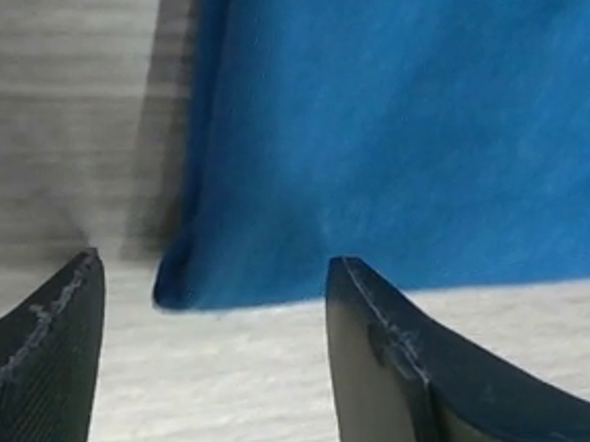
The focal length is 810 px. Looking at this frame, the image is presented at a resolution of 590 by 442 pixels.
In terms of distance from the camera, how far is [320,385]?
0.195 metres

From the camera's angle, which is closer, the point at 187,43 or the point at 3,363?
the point at 3,363

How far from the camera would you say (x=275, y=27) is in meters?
0.135

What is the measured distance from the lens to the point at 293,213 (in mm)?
154

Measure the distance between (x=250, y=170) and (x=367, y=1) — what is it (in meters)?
0.037

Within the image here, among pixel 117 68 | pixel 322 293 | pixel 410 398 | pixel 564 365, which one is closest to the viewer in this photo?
pixel 410 398

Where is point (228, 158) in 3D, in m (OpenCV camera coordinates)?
(-0.012, -0.011, 0.144)

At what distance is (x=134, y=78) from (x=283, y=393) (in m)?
0.087

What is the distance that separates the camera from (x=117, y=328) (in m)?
0.159

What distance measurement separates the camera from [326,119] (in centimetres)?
14.9

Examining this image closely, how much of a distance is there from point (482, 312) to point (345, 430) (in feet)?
0.305

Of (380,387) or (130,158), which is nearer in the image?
(380,387)

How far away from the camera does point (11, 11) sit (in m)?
0.123

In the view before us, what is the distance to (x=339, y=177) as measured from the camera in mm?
156

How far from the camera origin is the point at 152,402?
0.172 metres

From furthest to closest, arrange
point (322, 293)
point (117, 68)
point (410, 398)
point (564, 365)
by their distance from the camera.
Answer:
point (564, 365) > point (322, 293) > point (117, 68) > point (410, 398)

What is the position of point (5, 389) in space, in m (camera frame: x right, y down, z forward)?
(-0.030, 0.018, 0.083)

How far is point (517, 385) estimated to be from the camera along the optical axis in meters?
0.089

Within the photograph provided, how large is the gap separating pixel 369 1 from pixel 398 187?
0.040 m

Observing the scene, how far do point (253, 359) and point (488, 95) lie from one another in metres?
0.076

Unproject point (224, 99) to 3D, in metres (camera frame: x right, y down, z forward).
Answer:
(-0.012, -0.021, 0.139)

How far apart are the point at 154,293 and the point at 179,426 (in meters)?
0.039

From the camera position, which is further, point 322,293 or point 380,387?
point 322,293
